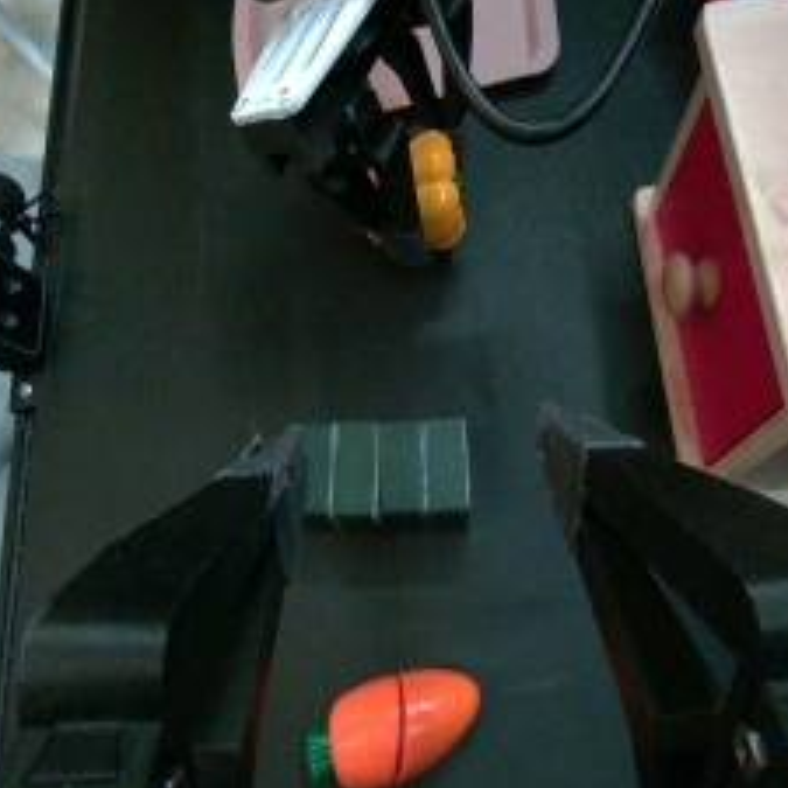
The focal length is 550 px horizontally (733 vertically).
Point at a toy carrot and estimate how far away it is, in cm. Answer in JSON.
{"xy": [397, 726], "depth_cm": 24.1}
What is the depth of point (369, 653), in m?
0.279
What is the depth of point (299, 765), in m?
0.267
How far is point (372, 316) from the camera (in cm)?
33.6
